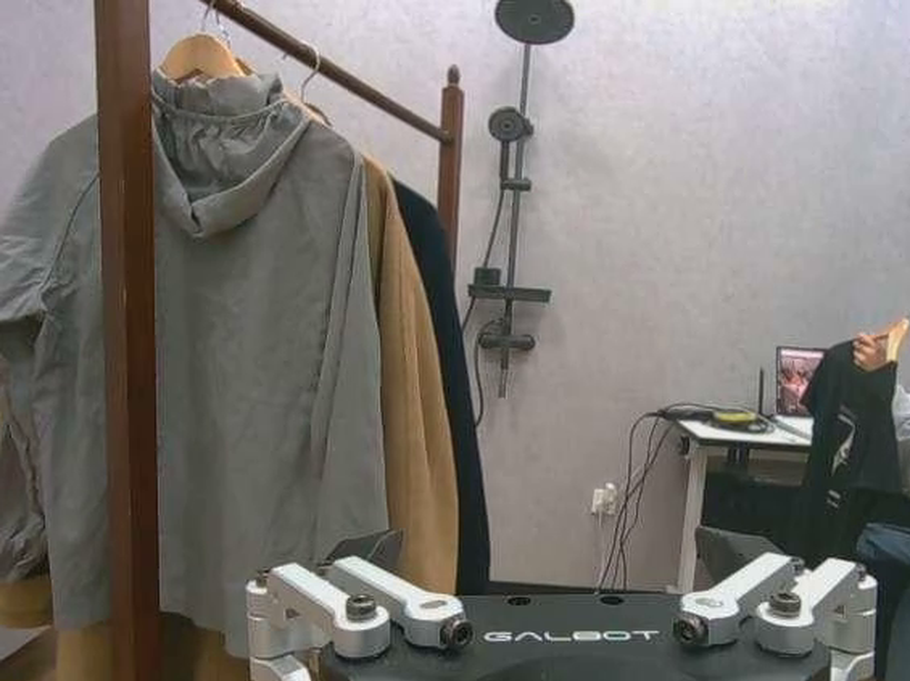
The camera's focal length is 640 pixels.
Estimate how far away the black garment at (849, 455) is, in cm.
136.6
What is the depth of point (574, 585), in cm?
231.6
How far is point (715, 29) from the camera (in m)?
2.097
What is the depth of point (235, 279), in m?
0.727
